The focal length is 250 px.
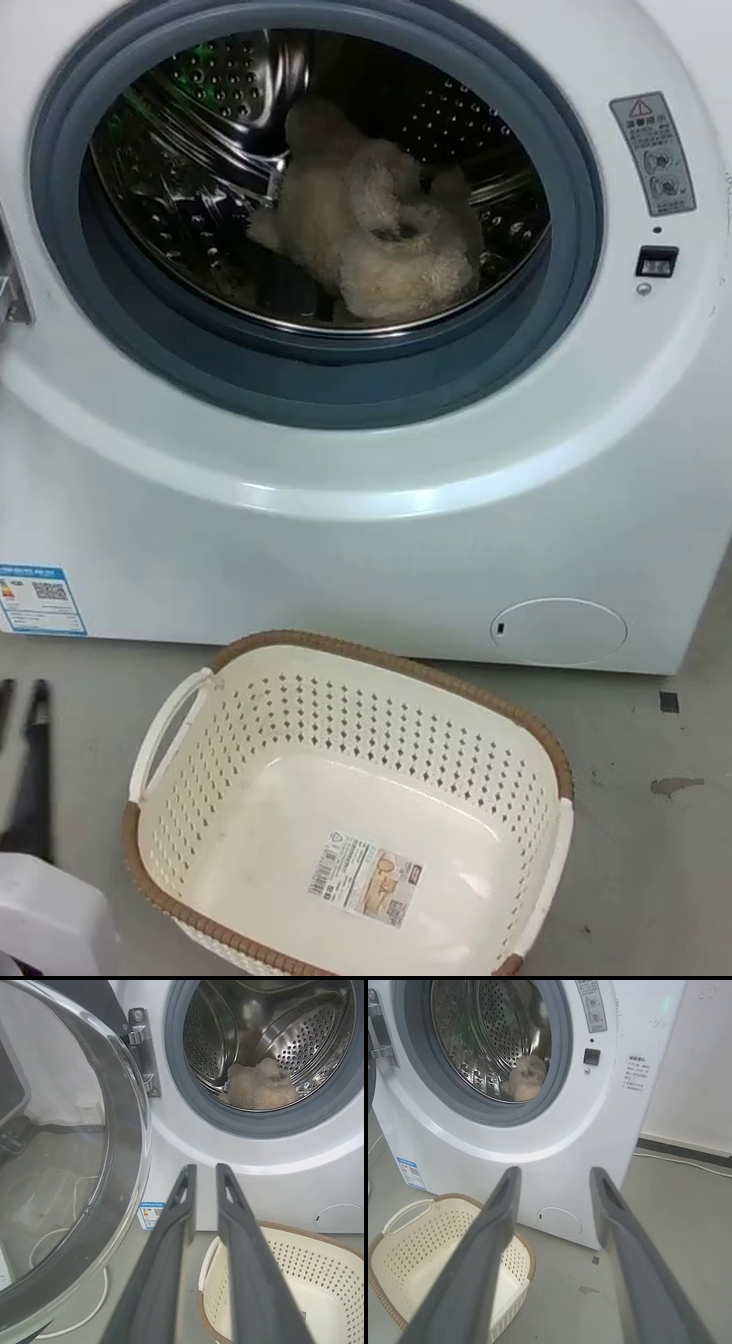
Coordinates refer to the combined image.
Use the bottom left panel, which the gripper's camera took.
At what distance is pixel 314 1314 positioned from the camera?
487mm

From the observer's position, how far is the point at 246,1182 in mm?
526

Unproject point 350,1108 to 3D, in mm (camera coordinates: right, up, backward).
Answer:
(299, 94, -404)

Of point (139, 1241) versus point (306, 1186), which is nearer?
point (306, 1186)

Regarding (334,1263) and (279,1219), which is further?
(279,1219)

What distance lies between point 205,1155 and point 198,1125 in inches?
2.77

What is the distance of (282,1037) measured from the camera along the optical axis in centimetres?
67.4

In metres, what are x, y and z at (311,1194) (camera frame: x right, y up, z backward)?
(0.285, -0.072, -0.520)

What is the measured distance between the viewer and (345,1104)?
1.323 ft

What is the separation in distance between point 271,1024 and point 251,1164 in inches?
17.35

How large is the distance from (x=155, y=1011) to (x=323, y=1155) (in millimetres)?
398

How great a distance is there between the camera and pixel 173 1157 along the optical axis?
1.683 feet

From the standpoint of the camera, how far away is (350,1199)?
514 millimetres

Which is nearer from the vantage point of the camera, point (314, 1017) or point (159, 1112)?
point (159, 1112)

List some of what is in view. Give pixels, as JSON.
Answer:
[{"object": "door", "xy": [40, 1132]}]

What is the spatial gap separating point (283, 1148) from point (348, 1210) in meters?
0.238

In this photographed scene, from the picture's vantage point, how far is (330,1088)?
1.383 feet

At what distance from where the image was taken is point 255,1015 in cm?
66.2
